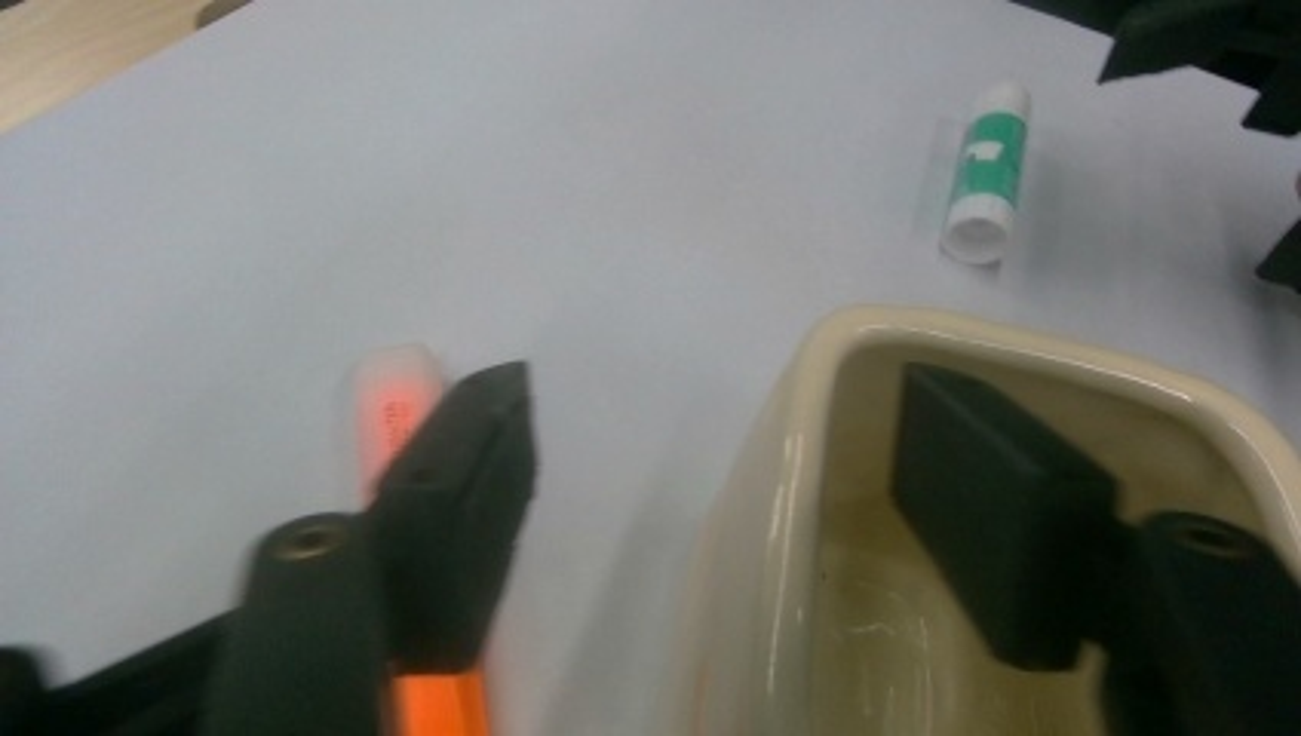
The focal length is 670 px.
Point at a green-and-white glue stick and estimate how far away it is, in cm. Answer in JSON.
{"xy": [983, 203], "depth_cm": 25.6}
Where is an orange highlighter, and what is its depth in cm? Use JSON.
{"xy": [409, 403], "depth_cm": 19.1}
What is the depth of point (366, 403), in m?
0.193
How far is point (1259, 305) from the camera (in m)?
0.284
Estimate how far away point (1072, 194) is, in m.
0.307
